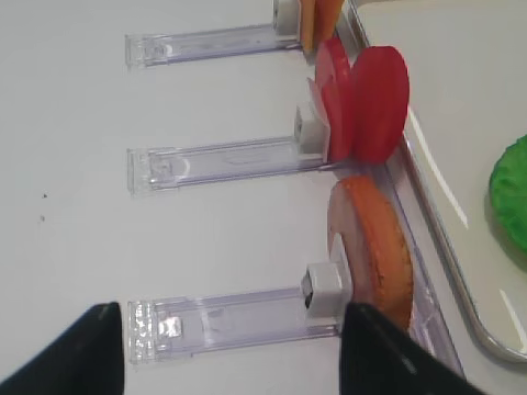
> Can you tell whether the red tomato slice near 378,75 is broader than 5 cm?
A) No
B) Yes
A
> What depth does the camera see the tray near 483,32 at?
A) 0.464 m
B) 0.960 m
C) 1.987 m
A
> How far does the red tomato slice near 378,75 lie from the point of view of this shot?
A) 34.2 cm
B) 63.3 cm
A
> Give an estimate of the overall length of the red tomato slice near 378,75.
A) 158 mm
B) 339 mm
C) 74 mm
C
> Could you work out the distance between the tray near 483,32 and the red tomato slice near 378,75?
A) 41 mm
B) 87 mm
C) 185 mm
C
